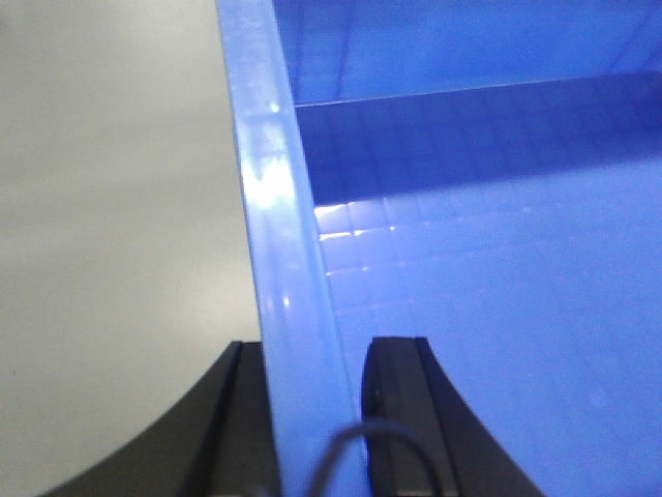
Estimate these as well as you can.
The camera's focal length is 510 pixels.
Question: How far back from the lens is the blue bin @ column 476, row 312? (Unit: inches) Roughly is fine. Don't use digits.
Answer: Eleven inches.

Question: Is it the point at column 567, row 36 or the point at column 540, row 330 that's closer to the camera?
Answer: The point at column 540, row 330.

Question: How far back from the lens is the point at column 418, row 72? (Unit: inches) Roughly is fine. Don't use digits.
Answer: Thirteen inches.

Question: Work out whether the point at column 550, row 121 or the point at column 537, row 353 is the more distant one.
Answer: The point at column 550, row 121.

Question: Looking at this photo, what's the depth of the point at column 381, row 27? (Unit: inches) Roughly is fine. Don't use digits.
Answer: Eleven inches.

